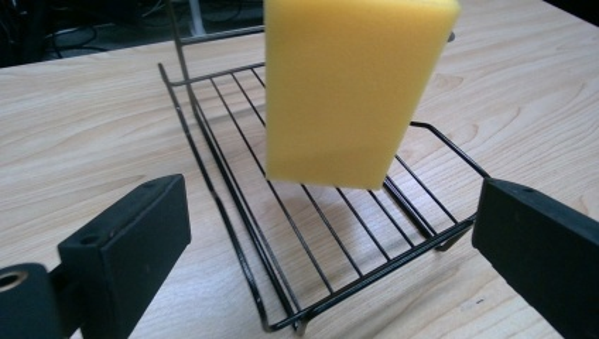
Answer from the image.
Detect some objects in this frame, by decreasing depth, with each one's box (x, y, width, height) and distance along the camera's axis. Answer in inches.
- black wire rack: [158, 24, 331, 309]; 7.8 in
- yellow sponge: [264, 0, 195, 189]; 5.0 in

